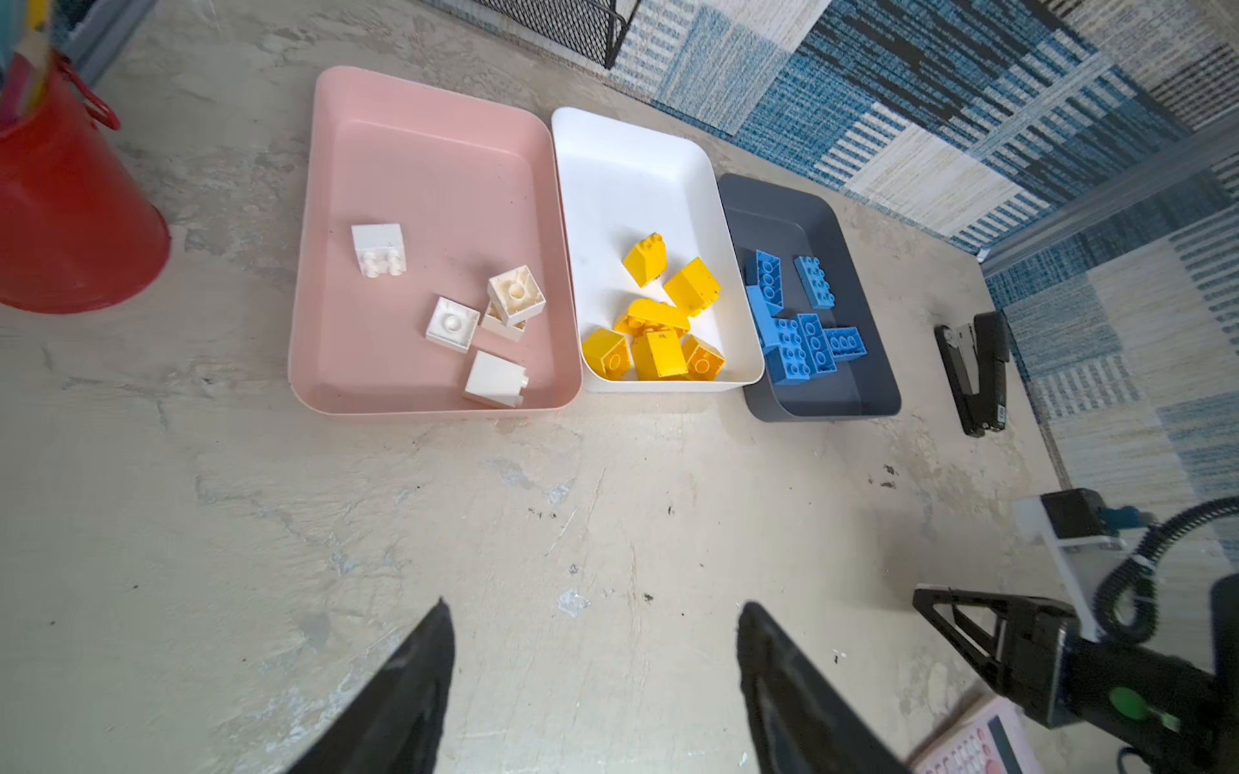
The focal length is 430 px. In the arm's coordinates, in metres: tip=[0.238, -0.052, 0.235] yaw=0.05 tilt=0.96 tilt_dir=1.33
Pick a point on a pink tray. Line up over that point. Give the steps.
Pink tray: pixel (428, 159)
Spot straight below the gripper: (460, 603)
Offset right in the picture ≈ -0.068 m
Offset up in the picture ≈ 0.333 m
Picture right, in the arm's axes = (cos(yaw), sin(yaw)) = (cos(0.05), sin(0.05)) = (0.999, 0.050)
Picture up, in the arm's axes = (-sin(yaw), cos(yaw)) = (-0.050, 0.999)
Move = offset right × picture right + offset up × picture up = -0.068 × (0.999, 0.050) + 0.333 × (-0.050, 0.999) = (-0.085, 0.329) m
Target = tip + move = (0.238, -0.052) + (-0.085, 0.329) = (0.153, 0.277) m
Length of the move = √((-0.085)² + 0.329²) = 0.340 m
Lined up to begin with (within 0.02 m)? 0.340 ≥ 0.02, so no
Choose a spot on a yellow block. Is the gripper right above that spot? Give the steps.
Yellow block: pixel (655, 347)
Spot straight below the gripper: (460, 603)
Offset right in the picture ≈ 0.136 m
Offset up in the picture ≈ 0.182 m
Picture right, in the arm's axes = (cos(yaw), sin(yaw)) = (cos(0.05), sin(0.05)) = (0.999, 0.050)
Picture up, in the arm's axes = (-sin(yaw), cos(yaw)) = (-0.050, 0.999)
Move = offset right × picture right + offset up × picture up = 0.136 × (0.999, 0.050) + 0.182 × (-0.050, 0.999) = (0.127, 0.189) m
Target = tip + move = (0.238, -0.052) + (0.127, 0.189) = (0.365, 0.137) m
Length of the move = √(0.127² + 0.189²) = 0.228 m
Lined up (within 0.02 m)? 0.228 ≥ 0.02, so no
